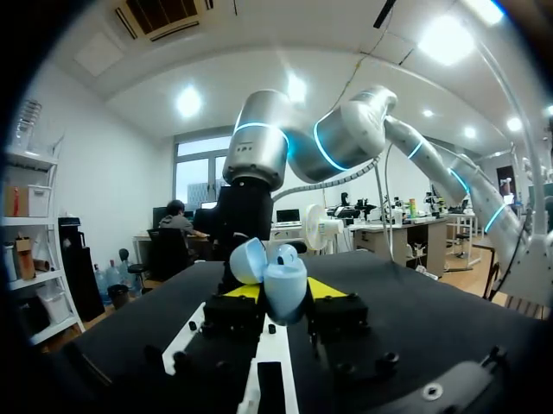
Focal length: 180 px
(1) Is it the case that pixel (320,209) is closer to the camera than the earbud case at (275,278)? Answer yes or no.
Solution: no
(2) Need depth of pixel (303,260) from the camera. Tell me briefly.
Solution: Approximately 0.63 m.
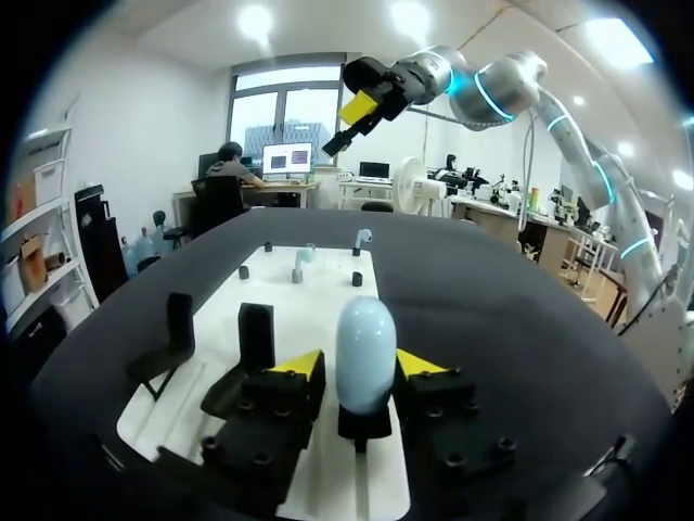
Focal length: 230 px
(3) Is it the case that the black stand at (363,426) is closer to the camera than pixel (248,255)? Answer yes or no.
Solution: yes
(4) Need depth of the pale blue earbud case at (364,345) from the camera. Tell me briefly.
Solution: Approximately 0.08 m.
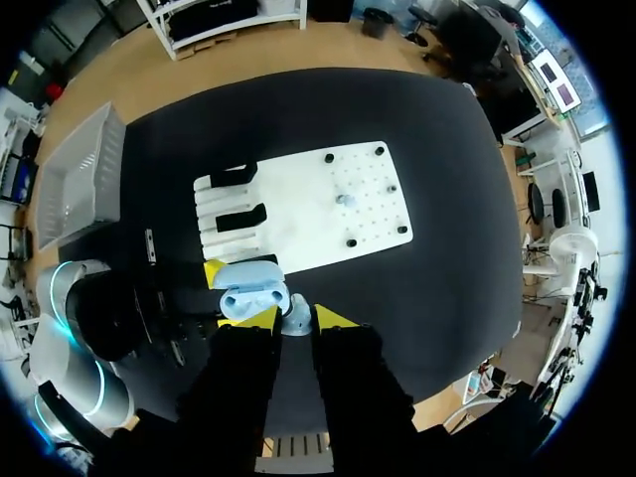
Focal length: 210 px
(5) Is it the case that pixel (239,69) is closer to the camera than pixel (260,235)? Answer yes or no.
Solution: no
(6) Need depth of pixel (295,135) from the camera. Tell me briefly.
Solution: Approximately 0.29 m.
